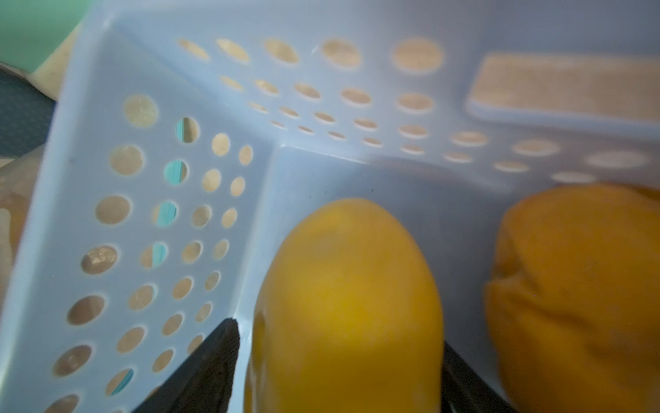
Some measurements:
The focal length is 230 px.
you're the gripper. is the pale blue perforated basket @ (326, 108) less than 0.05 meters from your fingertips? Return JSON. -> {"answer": false}
